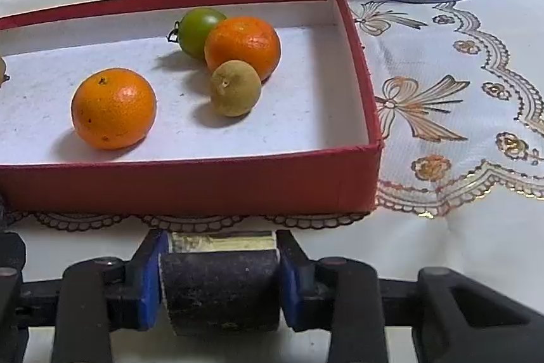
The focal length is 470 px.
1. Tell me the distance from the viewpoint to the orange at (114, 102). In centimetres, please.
Its depth is about 22.0 cm.
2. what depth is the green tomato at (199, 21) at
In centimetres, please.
It's roughly 28.9 cm from the lens.
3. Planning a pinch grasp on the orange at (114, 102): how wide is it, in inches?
Approximately 1.7 in.
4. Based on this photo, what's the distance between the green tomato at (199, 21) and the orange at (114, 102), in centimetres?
approx 9.4 cm
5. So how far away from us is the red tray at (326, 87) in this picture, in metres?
Looks like 0.256 m.
